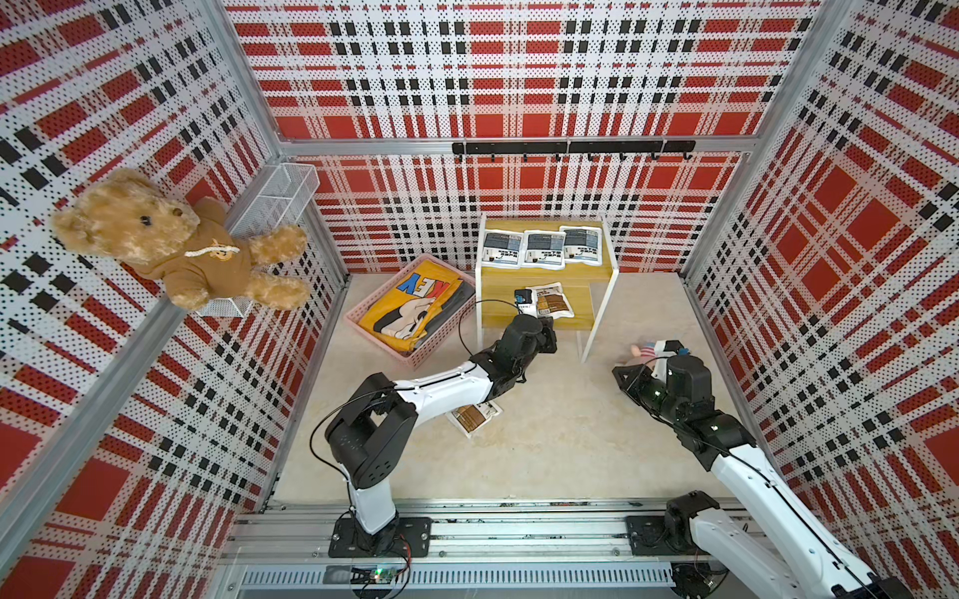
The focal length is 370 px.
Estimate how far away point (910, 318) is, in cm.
60.0
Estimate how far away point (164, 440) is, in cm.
61.3
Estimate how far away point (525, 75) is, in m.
0.811
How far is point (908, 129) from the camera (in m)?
0.602
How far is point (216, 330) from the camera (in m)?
0.727
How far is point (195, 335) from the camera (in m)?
0.677
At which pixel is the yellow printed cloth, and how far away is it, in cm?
(399, 318), 103.2 cm
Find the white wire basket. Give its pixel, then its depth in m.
(280, 197), 0.789 m
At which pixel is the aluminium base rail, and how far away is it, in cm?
(594, 546), 74.3 cm
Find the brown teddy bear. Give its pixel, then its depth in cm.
(127, 215), 49.1 cm
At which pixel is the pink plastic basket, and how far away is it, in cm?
(352, 320), 103.4 cm
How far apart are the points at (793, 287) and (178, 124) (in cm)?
129.1
